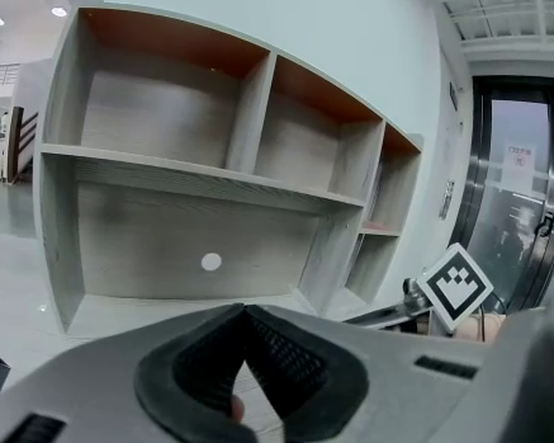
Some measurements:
> Are the camera and the surface at [311, 282] more than 41 centimetres apart? Write 1 for yes and 0 for no.
1
> From this vantage point, how far off is the surface at [88, 128]? Measure in centimeters.
Looks like 23 centimetres.
> Let me know the depth of the surface at [167, 76]. Measure in centimeters.
That's 28 centimetres.
> farther from camera: the surface at [257, 135] than the surface at [261, 198]? Write 1 for yes and 0 for no.
0
> Can you tell if the surface at [306, 165] is more than 100 centimetres away from the camera? Write 1 for yes and 0 for no.
0
> camera to the surface at [86, 140] distance pls
Measure in centimeters.
I'd say 24 centimetres.
> How long would a straight line from the surface at [167, 76] to the surface at [261, 198] be? Measure in centimeters.
Straight line: 34 centimetres.
